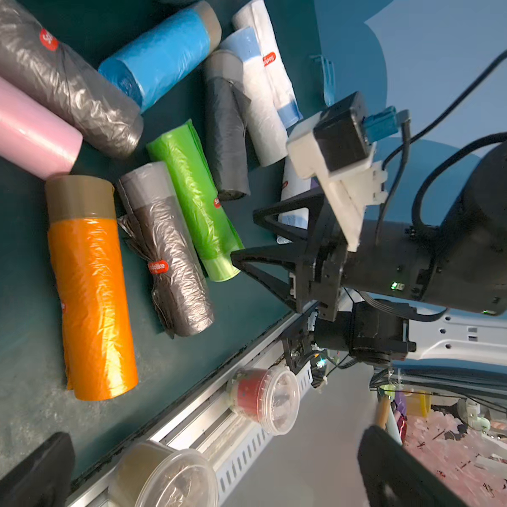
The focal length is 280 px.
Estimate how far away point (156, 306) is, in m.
0.273
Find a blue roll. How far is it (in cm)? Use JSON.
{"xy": [153, 62], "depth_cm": 23.7}
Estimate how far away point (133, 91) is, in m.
0.232
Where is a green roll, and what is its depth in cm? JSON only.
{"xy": [175, 148], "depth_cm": 25.6}
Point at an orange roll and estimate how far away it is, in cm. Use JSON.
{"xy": [83, 233], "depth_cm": 19.3}
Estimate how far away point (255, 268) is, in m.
0.270
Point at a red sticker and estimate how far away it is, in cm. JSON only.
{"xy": [49, 41], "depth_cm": 18.0}
